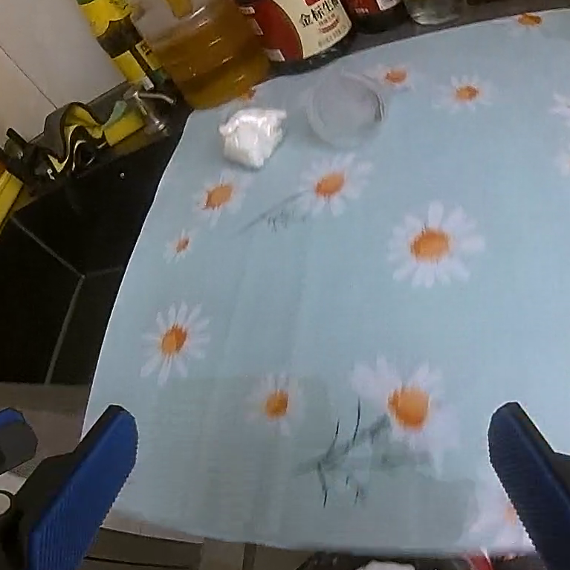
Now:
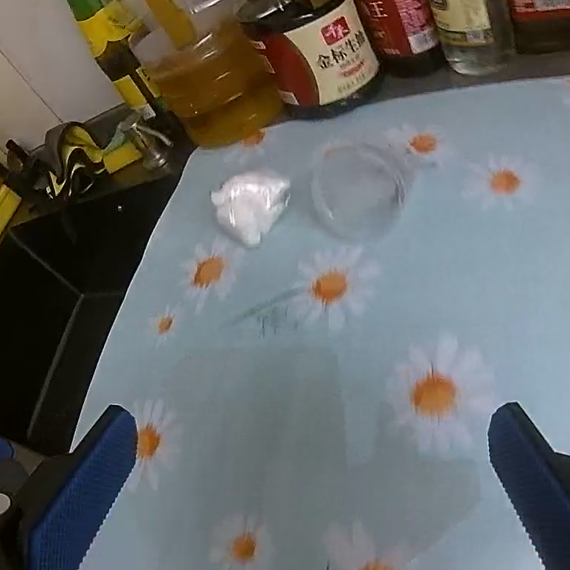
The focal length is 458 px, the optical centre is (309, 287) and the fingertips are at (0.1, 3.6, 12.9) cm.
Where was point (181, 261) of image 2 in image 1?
[192, 193]
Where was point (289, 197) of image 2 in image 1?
[286, 126]
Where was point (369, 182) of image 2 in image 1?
[357, 99]
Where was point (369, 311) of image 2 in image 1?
[366, 197]
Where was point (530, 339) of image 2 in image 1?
[503, 195]
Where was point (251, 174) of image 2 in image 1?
[252, 109]
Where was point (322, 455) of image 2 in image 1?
[340, 309]
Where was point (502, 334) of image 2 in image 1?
[479, 196]
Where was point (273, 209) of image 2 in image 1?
[274, 135]
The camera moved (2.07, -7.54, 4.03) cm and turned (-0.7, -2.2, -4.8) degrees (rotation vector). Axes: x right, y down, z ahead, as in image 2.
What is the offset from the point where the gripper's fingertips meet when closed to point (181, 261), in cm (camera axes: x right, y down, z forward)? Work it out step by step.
Same point in image 1: (192, 193)
Lens distortion: small
With the camera's turn undone = (192, 193) rotated by (0.7, 2.2, 4.8) degrees = (219, 179)
Disparity in y = 179 - 261 = -82 px
Pixels from centre = 179 - 287 = -108 px
Depth = (focal length * move down - pixels from centre * move ahead) / disparity = (458 * (-7.54) - (-108) * 4.03) / (-82) = (-3453.32 - (-435.24)) / (-82) = -3018.08 / (-82) = 36.8 cm
Right of the camera ~ -10.6 cm
Down from the camera ~ -2.2 cm
From the fingertips = (right, down, depth) - fingertips = (-10.6, -2.2, 36.8) - (0.1, 3.6, 12.9) = (-10.7, -5.8, 23.9) cm
Between the fingers? no
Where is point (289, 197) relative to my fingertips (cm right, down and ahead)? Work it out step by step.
Same point in image 1: (286, 126)
Lens distortion: too large to triangulate
Depth by eye ~ 32.7 cm
Right of the camera ~ -1.4 cm
Down from the camera ~ -6.6 cm
From the fingertips = (right, down, depth) - fingertips = (-1.4, -6.6, 32.7) - (0.1, 3.6, 12.9) = (-1.5, -10.2, 19.8) cm
Between the fingers? no
